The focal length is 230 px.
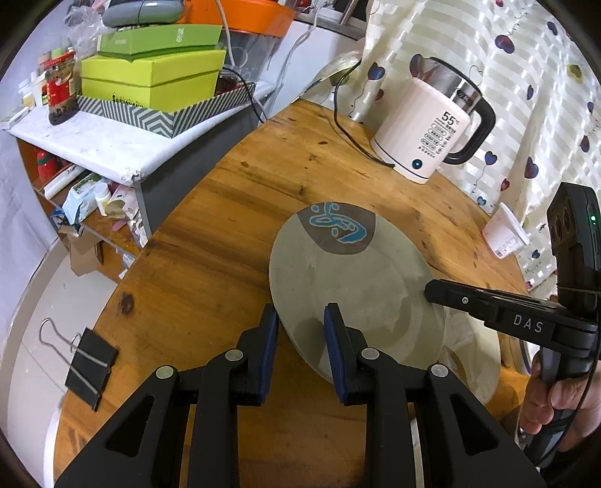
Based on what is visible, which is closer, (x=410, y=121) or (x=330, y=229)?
(x=330, y=229)

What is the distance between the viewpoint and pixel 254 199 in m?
0.22

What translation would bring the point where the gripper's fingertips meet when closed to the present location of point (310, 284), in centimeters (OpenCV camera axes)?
(0.8, -1.5, 0.9)

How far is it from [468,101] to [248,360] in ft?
1.58

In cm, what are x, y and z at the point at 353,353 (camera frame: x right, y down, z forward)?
(2.1, 3.9, 8.1)

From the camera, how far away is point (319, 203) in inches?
6.80

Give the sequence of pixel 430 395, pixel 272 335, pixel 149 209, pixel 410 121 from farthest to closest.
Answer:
pixel 410 121, pixel 149 209, pixel 272 335, pixel 430 395

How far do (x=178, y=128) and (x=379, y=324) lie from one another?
1.013 feet

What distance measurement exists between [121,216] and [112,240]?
2.33 inches

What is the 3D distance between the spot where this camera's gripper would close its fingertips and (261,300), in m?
0.04

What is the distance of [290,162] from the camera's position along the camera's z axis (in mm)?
277

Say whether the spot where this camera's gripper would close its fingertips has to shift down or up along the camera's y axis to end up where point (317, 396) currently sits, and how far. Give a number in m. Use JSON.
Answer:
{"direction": "down", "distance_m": 0.065}

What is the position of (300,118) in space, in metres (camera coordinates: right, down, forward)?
(0.003, -0.247, 0.378)

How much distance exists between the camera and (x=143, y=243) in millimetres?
421

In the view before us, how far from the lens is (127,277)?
0.14 meters

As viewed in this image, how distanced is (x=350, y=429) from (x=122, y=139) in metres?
0.39

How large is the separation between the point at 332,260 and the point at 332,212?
1.59 inches

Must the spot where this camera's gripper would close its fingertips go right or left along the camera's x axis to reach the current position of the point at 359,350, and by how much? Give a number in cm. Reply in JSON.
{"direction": "right", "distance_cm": 2.4}

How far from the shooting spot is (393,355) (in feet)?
0.44

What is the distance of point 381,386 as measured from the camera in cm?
6.0

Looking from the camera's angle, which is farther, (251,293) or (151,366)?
(251,293)

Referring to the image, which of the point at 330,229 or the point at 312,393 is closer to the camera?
the point at 312,393

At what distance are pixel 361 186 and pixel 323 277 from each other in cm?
19.9

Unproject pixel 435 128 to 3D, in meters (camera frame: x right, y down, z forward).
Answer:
(0.232, -0.210, 0.301)

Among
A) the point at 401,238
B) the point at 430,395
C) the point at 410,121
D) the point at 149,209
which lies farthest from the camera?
the point at 410,121

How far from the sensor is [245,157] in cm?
25.4

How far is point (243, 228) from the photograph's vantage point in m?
0.20
